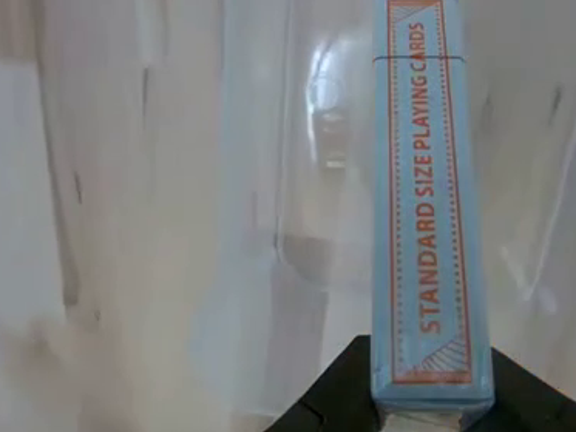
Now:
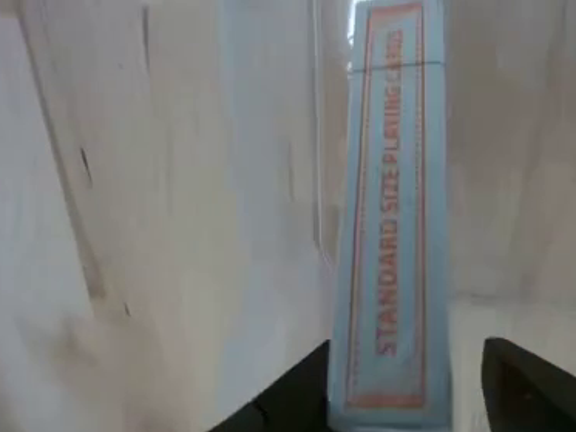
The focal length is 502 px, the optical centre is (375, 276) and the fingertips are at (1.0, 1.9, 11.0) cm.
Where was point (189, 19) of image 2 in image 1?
[182, 82]
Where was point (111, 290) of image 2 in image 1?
[85, 298]
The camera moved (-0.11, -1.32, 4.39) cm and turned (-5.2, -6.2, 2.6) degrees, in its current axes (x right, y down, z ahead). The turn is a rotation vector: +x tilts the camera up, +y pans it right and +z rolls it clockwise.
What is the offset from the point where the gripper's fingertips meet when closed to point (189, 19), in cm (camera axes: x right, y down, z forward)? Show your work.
Same point in image 1: (182, 82)
Lens distortion: small
Without the rotation = (182, 82) rotated by (5.2, 6.2, -2.6) degrees = (226, 44)
Shift in x = 226 − 189 = 37 px
Pixels from centre = 226 − 375 = -149 px
Depth = (focal length × move right − pixels from centre × move ahead) / shift = (502 × (-0.11) − (-149) × 4.39) / 37 = (-55.22 − (-654.11)) / 37 = 598.89 / 37 = 16.2 cm
Right of the camera = (x − centre x) × depth / focal length = (189 − 375) × 16.2 / 502 = -6.0 cm
Down from the camera = (y − centre y) × depth / focal length = (19 − 276) × 16.2 / 502 = -8.3 cm
From the fingertips = (right, down, depth) − fingertips = (-6.0, -8.3, 16.2) − (1.0, 1.9, 11.0) = (-7.0, -10.2, 5.2) cm
Between the fingers? no
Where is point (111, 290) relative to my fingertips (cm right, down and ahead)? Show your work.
Same point in image 1: (85, 298)
Lens distortion: small
Without the rotation = (85, 298) rotated by (5.2, 6.2, -2.6) degrees = (154, 264)
Shift in x = 154 − 111 = 43 px
Pixels from centre = 154 − 375 = -221 px
Depth = (focal length × move right − pixels from centre × move ahead) / shift = (502 × (-0.11) − (-221) × 4.39) / 43 = (-55.22 − (-970.19)) / 43 = 914.97 / 43 = 21.3 cm
Right of the camera = (x − centre x) × depth / focal length = (111 − 375) × 21.3 / 502 = -11.2 cm
Down from the camera = (y − centre y) × depth / focal length = (290 − 276) × 21.3 / 502 = 0.6 cm
From the fingertips = (right, down, depth) − fingertips = (-11.2, 0.6, 21.3) − (1.0, 1.9, 11.0) = (-12.2, -1.3, 10.3) cm
Between the fingers? no
